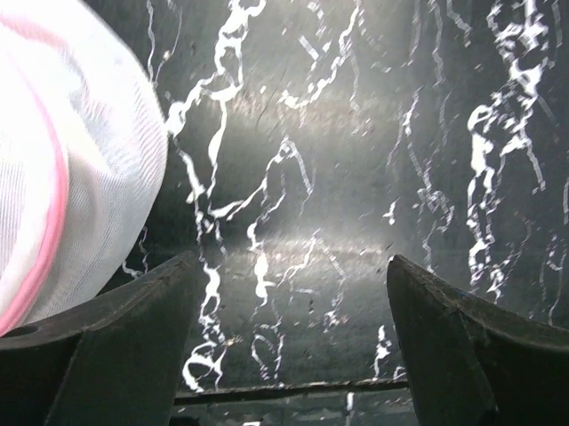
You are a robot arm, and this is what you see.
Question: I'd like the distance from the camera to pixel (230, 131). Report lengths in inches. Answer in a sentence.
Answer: Pixel (230, 131) sits about 9.8 inches away.

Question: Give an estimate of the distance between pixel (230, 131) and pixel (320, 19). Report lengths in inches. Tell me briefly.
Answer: Somewhere around 3.7 inches.

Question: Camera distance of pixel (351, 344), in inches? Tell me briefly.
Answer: Close to 11.2 inches.

